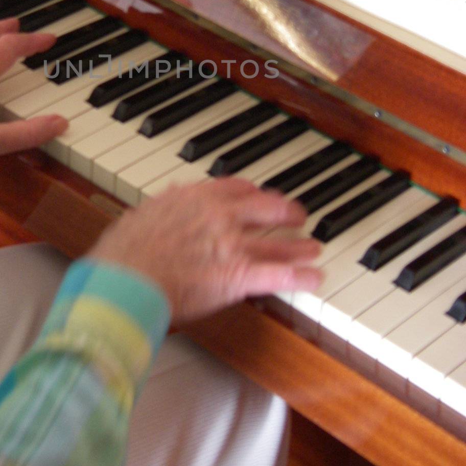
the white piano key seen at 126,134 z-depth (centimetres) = 108.7
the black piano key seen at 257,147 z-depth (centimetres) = 107.9
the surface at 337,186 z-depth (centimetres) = 104.9
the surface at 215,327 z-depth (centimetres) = 100.4
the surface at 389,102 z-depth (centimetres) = 104.7
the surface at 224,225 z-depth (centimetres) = 93.5
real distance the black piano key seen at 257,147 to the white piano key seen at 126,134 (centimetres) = 9.4
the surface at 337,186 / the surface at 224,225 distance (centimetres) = 14.2
